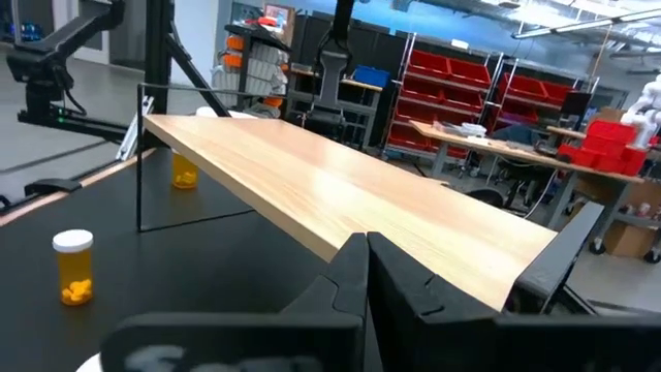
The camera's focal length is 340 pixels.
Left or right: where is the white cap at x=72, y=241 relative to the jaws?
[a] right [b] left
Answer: b
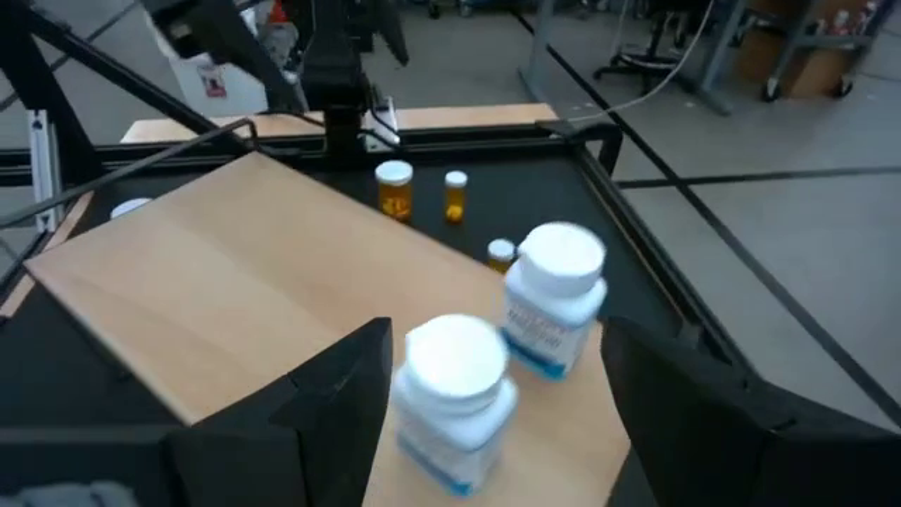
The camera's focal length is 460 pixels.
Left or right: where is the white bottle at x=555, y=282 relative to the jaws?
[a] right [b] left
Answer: a
